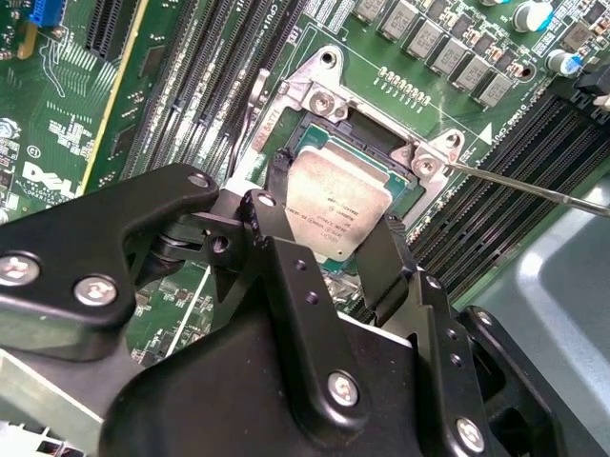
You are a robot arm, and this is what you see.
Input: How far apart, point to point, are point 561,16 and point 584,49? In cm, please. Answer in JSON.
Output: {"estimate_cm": 1.5}
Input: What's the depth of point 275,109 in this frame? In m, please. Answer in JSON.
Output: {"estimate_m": 0.137}
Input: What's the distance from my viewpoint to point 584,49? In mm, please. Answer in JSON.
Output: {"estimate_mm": 126}
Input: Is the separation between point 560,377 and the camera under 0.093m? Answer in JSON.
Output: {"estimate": false}
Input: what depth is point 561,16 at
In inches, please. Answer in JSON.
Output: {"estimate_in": 4.8}
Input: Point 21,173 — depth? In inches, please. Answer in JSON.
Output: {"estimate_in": 6.0}
